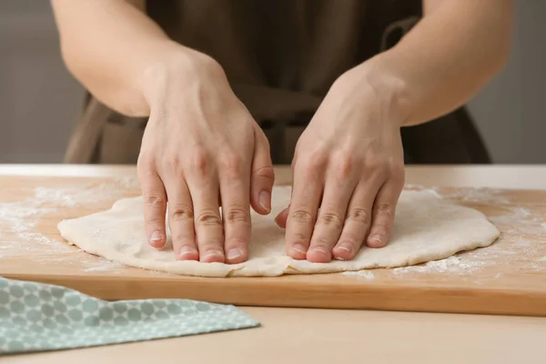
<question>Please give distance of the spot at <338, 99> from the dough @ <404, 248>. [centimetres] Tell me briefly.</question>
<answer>Roughly 14 cm.</answer>
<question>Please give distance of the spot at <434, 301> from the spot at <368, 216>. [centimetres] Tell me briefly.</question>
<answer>Roughly 12 cm.</answer>
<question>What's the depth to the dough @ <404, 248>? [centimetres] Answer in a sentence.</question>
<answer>I'd estimate 83 cm.</answer>
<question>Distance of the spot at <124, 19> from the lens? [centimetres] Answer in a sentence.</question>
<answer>It's 106 cm away.</answer>
